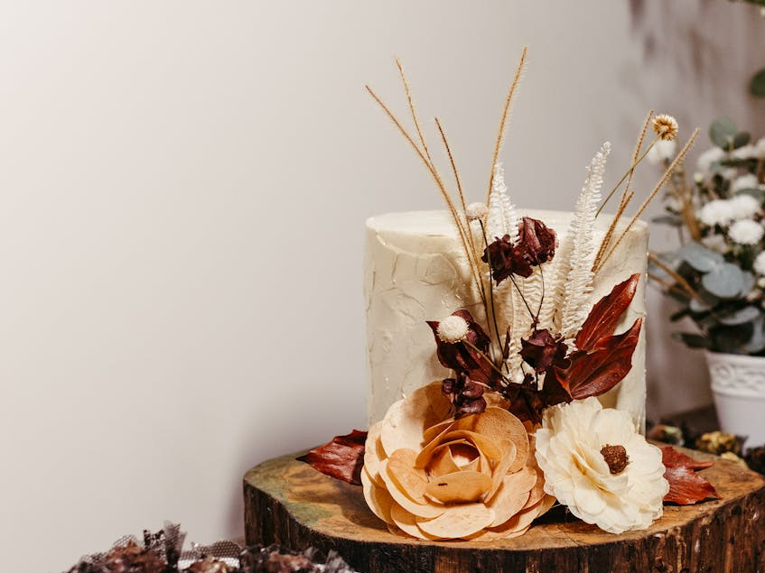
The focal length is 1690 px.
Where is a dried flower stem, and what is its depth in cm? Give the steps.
Position in the image: (446, 198)
Opposite edges: (368, 86), (490, 309)
Size in the image = √((490 − 368)² + (309 − 86)²) = 254 px
True size ≈ 14.1 cm
Depth = focal length × true size ÷ size in the image = 1690 × 14.1 ÷ 254 = 93.8 cm
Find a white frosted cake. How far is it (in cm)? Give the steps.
Position in the image: (445, 288)
Opposite edges: (366, 300), (644, 294)
Size in the image = √((644 − 366)² + (300 − 294)²) = 278 px
True size ≈ 15.7 cm
Depth = focal length × true size ÷ size in the image = 1690 × 15.7 ÷ 278 = 95.4 cm
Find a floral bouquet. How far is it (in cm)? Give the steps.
Position in the image: (521, 380)
Opposite edges: (485, 538), (521, 63)
Size in the image = √((521 − 485)² + (538 − 63)²) = 476 px
True size ≈ 25.9 cm
Depth = focal length × true size ÷ size in the image = 1690 × 25.9 ÷ 476 = 92.0 cm
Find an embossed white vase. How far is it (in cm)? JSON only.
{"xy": [761, 396], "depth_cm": 129.5}
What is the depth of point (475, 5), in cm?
122.6
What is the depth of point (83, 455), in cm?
105.6
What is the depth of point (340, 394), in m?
1.202
